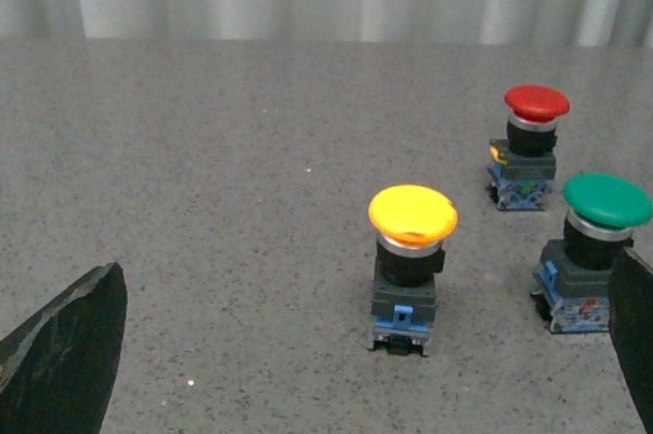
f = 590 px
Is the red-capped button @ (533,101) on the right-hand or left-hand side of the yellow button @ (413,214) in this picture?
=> right
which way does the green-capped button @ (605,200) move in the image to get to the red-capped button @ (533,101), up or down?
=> up
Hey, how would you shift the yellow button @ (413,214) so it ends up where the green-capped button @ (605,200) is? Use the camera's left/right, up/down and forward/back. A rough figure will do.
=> 91 mm right; 6 mm up; 9 mm forward
